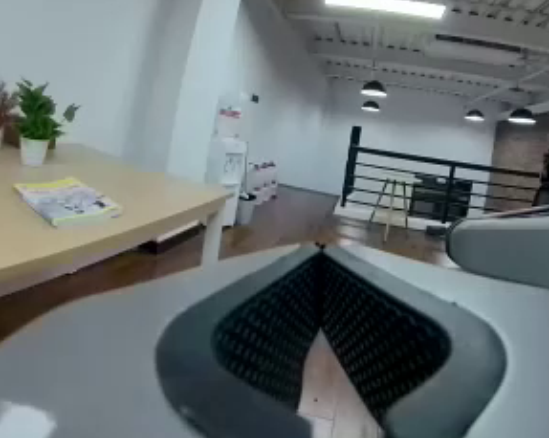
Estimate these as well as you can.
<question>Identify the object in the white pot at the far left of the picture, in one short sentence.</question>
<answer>It is a small leafy green plant.</answer>
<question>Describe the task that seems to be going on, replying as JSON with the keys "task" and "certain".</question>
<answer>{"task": "unclear; the open gripper is near a table with a magazine and a potted plant", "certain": false}</answer>
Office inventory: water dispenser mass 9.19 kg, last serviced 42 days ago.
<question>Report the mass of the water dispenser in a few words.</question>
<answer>9.19 kg</answer>
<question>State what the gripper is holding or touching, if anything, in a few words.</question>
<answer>Nothing visible.</answer>
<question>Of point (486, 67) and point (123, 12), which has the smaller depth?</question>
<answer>point (123, 12)</answer>
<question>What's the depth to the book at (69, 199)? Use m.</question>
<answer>0.70</answer>
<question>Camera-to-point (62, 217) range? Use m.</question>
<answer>0.61</answer>
